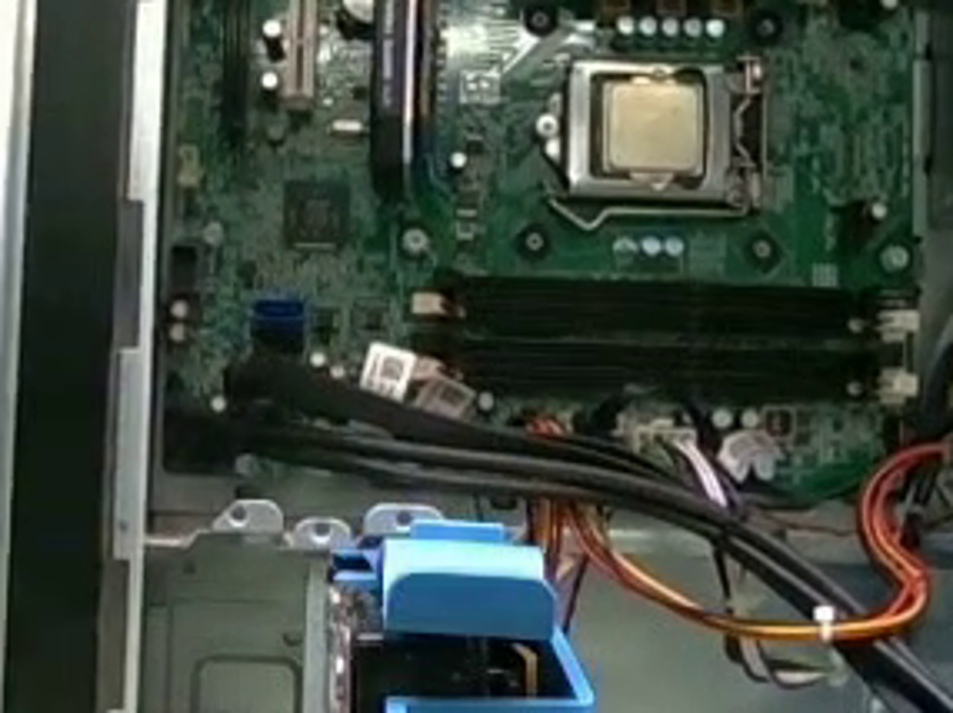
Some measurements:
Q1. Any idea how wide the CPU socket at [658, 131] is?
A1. 4.5 cm.

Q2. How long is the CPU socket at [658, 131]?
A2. 6.5 cm.

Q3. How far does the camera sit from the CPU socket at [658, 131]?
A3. 42.6 cm.

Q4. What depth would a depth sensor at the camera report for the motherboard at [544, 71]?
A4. 43.3 cm.

